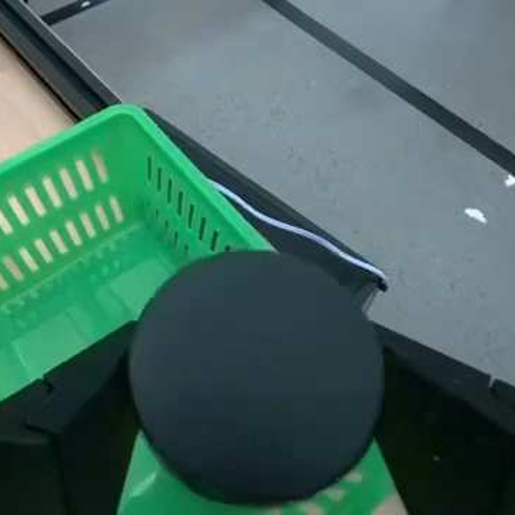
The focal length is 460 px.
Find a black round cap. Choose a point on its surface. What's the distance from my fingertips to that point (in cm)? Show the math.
Where the fingertips would meet: at (250, 338), depth: about 10.9 cm
Black round cap: at (255, 375), depth: about 7.6 cm
Forward = object depth - fingertip depth = 7.6 - 10.9 = -3.3 cm
Right of the fingertips: about -0.2 cm
Down from the fingertips: about 0.0 cm
Total distance = sqrt(forward^2 + right^2 + down^2) = sqrt((-3.3)^2 + (-0.2)^2 + 0.0^2) = 3.3 cm
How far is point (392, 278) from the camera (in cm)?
108.4
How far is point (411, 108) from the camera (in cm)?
135.0
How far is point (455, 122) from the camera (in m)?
1.32
